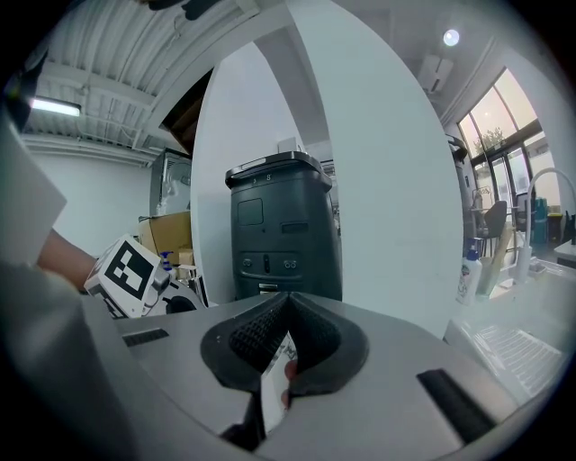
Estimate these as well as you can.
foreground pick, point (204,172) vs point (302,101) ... point (204,172)
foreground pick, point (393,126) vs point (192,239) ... point (393,126)
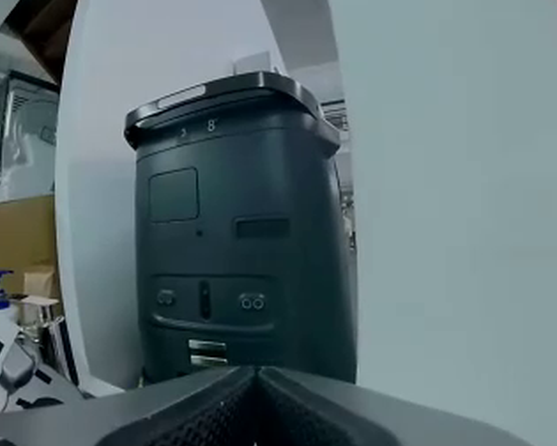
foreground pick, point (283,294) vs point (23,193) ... point (283,294)
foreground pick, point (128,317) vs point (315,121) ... point (315,121)
